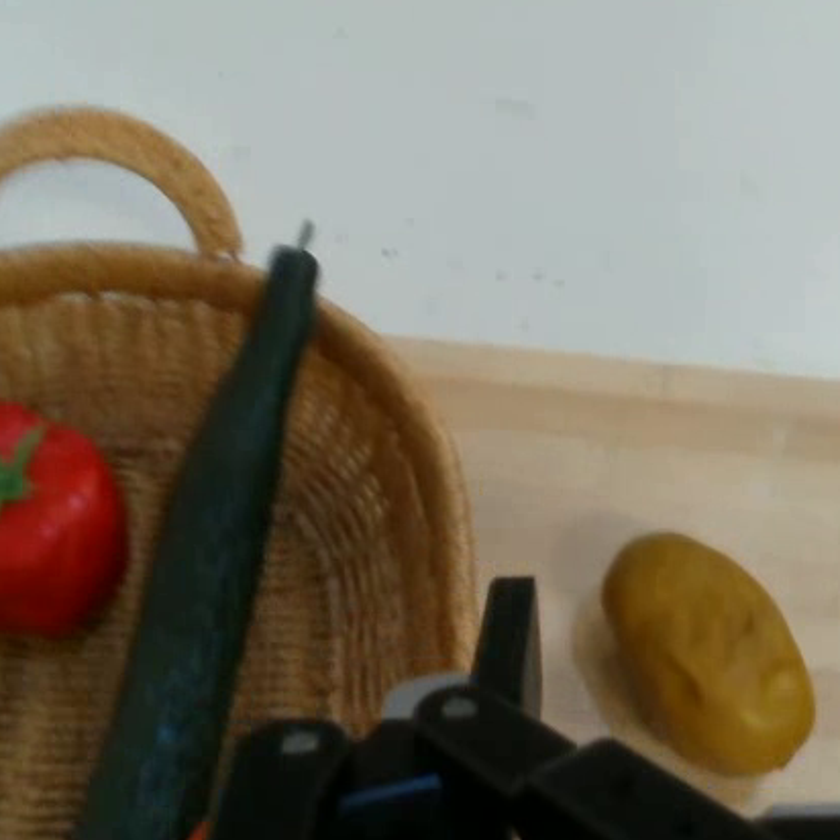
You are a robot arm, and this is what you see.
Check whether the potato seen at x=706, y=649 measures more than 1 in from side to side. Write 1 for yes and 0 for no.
1
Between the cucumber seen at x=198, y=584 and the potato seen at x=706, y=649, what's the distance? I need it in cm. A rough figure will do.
approx. 16 cm
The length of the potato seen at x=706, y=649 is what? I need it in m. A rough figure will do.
approx. 0.09 m
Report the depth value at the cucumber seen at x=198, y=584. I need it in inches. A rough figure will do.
approx. 15 in
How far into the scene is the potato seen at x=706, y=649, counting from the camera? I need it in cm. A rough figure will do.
approx. 41 cm
